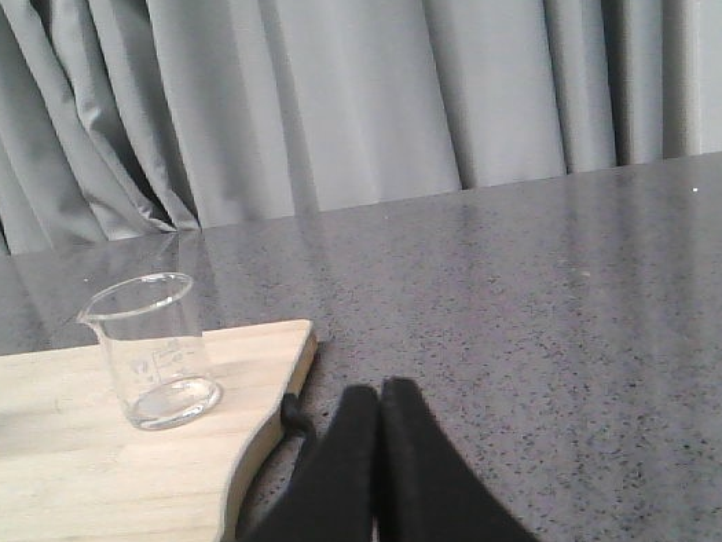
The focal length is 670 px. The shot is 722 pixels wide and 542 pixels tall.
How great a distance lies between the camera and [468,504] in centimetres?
7.8

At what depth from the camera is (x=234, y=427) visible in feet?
1.031

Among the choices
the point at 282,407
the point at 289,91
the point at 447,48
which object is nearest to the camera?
the point at 282,407

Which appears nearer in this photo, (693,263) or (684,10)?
(693,263)

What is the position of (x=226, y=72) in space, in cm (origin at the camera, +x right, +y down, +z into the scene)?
(-14.3, -21.1, 71.8)

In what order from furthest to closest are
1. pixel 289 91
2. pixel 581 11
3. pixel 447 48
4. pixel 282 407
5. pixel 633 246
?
pixel 289 91 > pixel 447 48 > pixel 581 11 > pixel 633 246 > pixel 282 407

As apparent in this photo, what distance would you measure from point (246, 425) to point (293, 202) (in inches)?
18.59

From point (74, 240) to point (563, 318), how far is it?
593mm

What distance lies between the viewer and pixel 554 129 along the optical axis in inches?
27.03

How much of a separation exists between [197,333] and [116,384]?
0.140 feet

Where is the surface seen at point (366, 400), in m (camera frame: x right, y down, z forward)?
(0.001, 0.020, 0.105)

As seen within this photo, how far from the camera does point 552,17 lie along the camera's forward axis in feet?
2.147

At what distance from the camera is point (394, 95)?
2.264 feet

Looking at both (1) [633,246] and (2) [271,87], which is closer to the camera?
(1) [633,246]

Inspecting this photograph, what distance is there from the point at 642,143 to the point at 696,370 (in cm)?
43.3

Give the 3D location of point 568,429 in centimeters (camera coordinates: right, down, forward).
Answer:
(9.0, 6.9, 29.3)

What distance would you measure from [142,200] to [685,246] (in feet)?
1.805

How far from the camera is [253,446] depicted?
0.302 m

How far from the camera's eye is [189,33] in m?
0.688

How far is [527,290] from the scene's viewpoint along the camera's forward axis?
17.33 inches

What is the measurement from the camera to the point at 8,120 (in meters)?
0.724

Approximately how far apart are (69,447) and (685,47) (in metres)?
0.638
